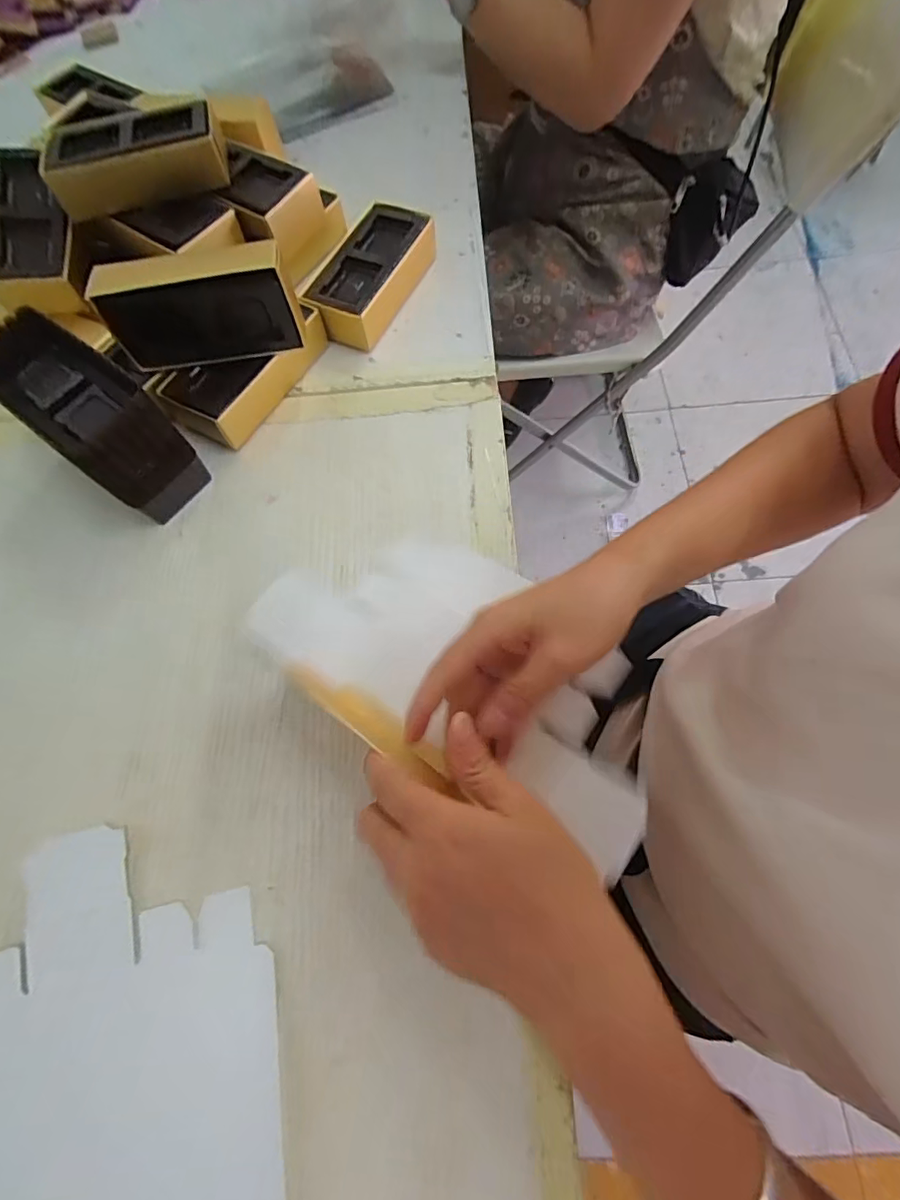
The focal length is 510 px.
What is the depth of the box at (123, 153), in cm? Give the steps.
Edge pixels: (42, 179), (223, 135)
Real span ≈ 13.0 cm
Span in pixels = sqrt((223 - 42)^2 + (179 - 135)^2) = 186 px
Distance from the camera = focal length * real span / span in pixels = 510 * 13.0 / 186 = 35.6 cm
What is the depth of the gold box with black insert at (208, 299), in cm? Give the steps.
Edge pixels: (103, 322), (294, 293)
Real span ≈ 12.5 cm
Span in pixels = sqrt((294 - 103)^2 + (322 - 293)^2) = 193 px
Distance from the camera = focal length * real span / span in pixels = 510 * 12.5 / 193 = 33.0 cm
